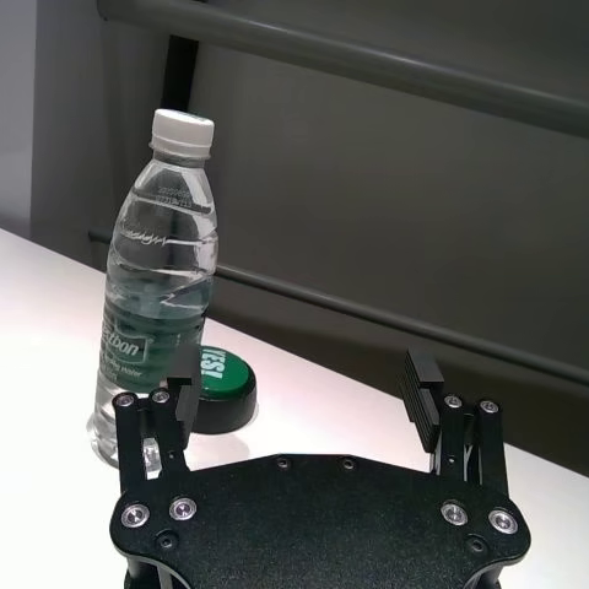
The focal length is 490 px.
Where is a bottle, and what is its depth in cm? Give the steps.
Location: (165, 239)
Opposite edges: (106, 281), (209, 298)
Size in pixels = sqrt((209 - 106)^2 + (298 - 281)^2) = 104 px
True size: about 5.3 cm
Distance from the camera = focal length * true size / size in pixels = 490 * 5.3 / 104 = 25.0 cm
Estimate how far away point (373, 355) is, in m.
0.982
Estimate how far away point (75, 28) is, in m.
0.591
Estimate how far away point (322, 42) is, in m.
0.602
